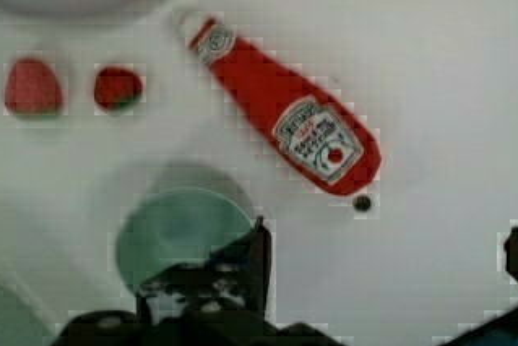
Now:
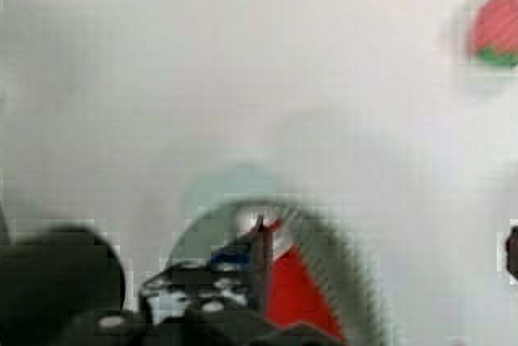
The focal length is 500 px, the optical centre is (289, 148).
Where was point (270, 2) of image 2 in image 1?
out of view
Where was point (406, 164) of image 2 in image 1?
out of view
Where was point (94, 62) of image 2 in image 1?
[514, 62]
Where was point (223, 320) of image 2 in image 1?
on the gripper
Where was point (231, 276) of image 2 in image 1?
on the gripper
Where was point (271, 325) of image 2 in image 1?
on the gripper
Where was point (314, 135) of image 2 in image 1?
out of view
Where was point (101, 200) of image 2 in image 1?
out of view
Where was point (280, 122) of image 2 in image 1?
out of view
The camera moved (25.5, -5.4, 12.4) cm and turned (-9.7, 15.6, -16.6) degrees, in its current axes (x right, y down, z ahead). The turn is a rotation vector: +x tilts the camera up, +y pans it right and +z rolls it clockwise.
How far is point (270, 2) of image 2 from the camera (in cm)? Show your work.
Same point in image 1: out of view, so can't triangulate
Estimated depth ≈ 40.6 cm
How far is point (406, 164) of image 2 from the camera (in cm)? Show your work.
Same point in image 1: out of view, so can't triangulate
Estimated depth ≈ 42.2 cm
